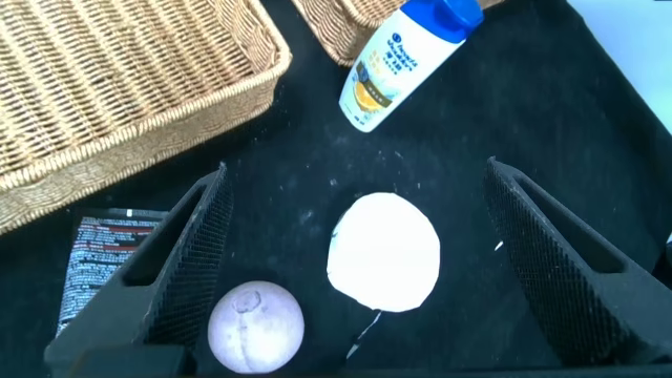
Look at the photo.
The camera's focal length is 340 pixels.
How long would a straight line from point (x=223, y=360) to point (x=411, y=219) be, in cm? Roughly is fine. It's about 19 cm.
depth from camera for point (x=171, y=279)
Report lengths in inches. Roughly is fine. Maybe 3 in.
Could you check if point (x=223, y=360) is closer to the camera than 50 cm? yes
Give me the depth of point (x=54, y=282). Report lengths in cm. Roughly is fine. The depth is 24 cm.
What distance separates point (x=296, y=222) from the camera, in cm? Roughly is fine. 31 cm or so.
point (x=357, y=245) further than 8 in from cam yes
